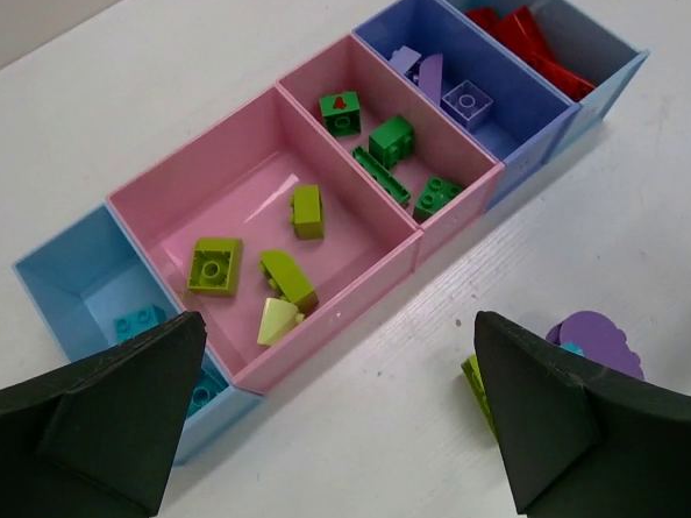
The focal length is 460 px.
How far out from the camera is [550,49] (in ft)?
1.284

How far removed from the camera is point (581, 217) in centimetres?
36.5

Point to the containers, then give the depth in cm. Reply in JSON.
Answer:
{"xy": [328, 328], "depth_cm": 31.0}

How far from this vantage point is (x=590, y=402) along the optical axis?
76mm

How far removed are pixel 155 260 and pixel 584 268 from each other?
31.8 cm

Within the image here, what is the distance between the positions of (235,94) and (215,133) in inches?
4.59

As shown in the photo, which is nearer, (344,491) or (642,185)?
(344,491)

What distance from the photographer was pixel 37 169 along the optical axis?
1.386ft

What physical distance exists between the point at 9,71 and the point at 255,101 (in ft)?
1.013

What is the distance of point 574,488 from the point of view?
0.267 ft

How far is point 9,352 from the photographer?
0.358 metres

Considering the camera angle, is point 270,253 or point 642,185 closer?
point 270,253

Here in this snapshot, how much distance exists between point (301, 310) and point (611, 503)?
27.8 cm

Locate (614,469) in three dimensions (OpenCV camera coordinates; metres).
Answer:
(0.042, 0.033, 0.069)

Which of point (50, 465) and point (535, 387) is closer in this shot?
point (50, 465)

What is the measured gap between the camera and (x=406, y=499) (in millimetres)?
298

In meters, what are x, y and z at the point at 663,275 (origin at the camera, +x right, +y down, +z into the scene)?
(0.245, 0.013, 0.342)

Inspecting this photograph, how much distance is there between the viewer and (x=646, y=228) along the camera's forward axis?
0.357 meters
